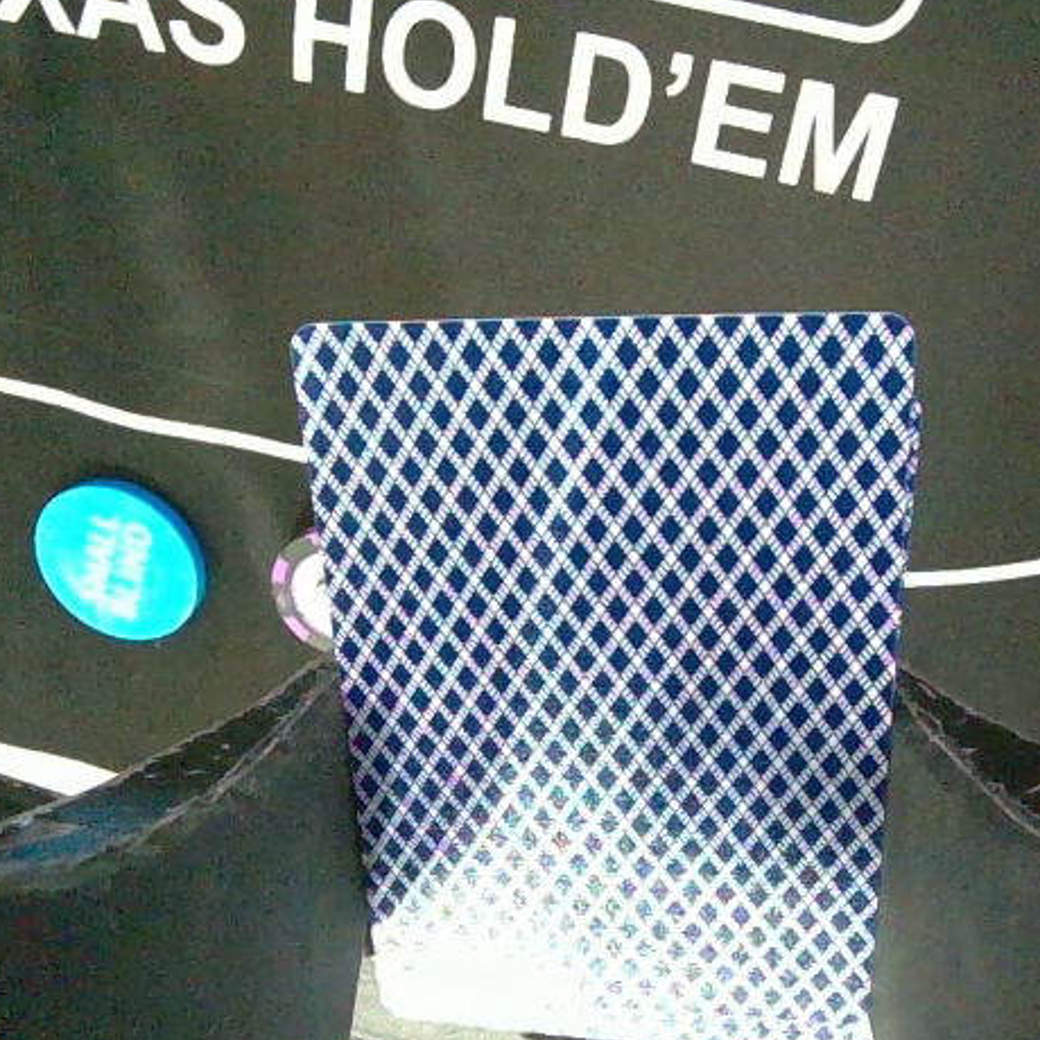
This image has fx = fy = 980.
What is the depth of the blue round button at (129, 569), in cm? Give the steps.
Real size ≈ 5.0 cm
Opposite edges: (57, 497), (183, 623)
Apparent size = √((183 − 57)² + (623 − 497)²) = 178 px
Depth = focal length × real size ÷ apparent size = 980 × 5.0 ÷ 178 = 27.5 cm
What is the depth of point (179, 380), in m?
0.260
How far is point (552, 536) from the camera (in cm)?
10.4
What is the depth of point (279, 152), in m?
0.232
